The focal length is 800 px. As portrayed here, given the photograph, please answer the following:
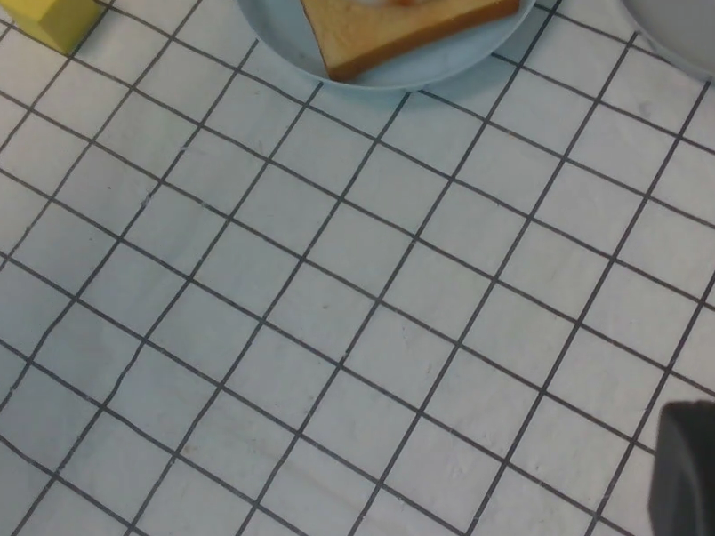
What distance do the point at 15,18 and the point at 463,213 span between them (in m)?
0.288

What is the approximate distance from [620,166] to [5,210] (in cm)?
34.5

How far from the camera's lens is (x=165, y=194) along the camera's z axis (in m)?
0.461

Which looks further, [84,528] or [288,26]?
[288,26]

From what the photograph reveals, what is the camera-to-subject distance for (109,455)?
1.371ft

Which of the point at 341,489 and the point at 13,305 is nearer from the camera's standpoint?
the point at 341,489

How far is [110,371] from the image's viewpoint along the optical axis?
432 mm

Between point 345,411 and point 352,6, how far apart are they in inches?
8.90

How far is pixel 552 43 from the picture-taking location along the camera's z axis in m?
0.458

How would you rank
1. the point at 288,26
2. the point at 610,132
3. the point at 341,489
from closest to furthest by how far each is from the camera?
the point at 341,489, the point at 610,132, the point at 288,26

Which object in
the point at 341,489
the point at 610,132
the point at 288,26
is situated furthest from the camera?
the point at 288,26

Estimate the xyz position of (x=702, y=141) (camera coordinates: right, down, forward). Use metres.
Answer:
(0.185, -0.068, 0.427)

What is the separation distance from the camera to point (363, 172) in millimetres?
449

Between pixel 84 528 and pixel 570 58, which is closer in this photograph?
pixel 84 528

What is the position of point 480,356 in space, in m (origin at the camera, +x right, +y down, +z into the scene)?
(0.063, 0.045, 0.407)

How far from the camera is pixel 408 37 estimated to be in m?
0.451

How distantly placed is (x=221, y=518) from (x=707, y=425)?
1.105ft

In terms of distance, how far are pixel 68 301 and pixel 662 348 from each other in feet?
1.030

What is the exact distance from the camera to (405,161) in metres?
0.447

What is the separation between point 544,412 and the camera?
15.50 inches

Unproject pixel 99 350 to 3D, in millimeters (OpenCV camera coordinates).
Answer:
(-137, 44, 437)

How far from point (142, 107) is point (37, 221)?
0.292ft

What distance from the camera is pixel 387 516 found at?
38.9cm
